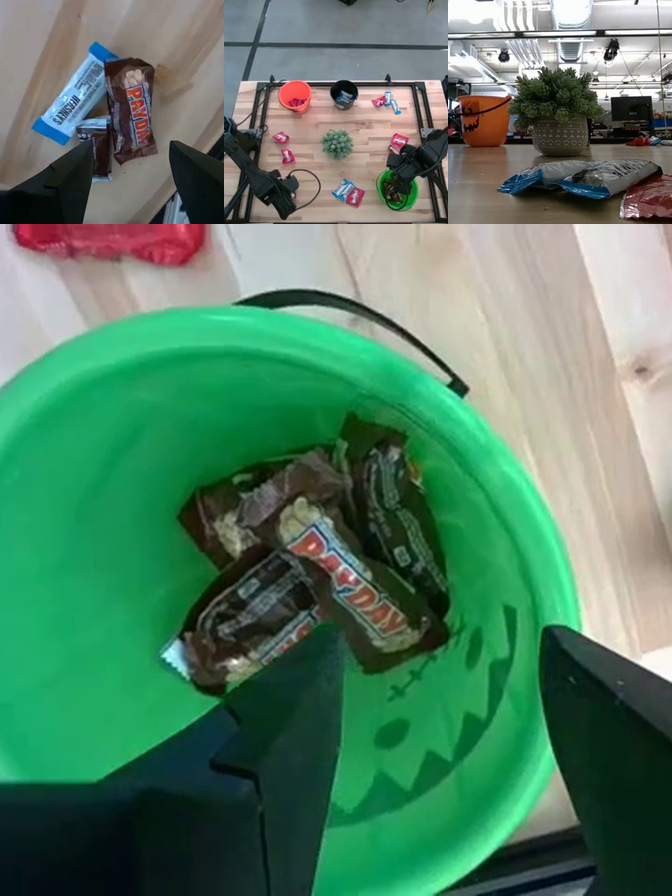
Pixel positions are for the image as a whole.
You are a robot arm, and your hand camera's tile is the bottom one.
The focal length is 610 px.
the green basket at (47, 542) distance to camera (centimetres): 17.8
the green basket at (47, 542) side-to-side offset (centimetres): 11.5 to the left
